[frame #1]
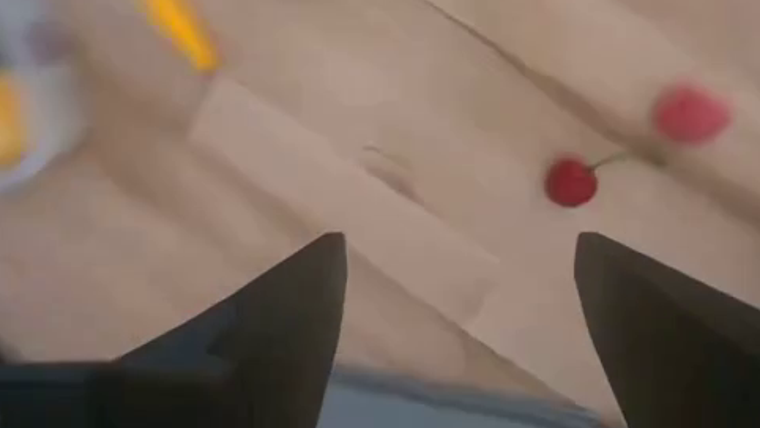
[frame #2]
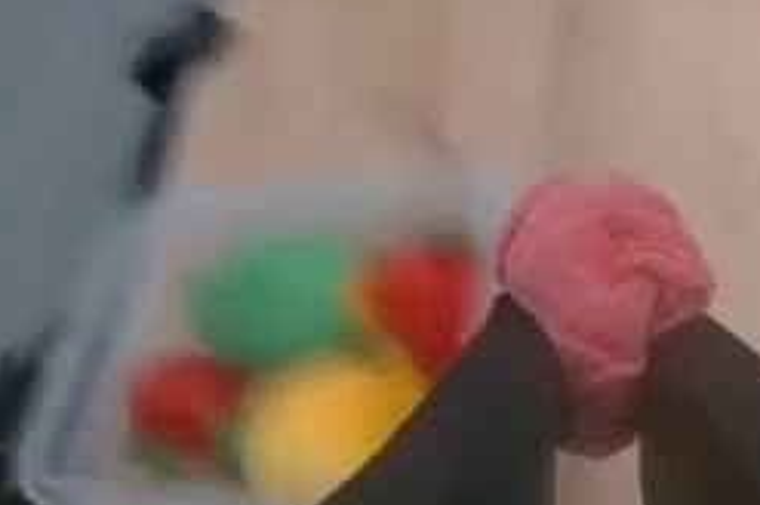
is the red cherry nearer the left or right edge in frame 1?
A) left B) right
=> B)
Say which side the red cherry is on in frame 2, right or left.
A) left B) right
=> A)
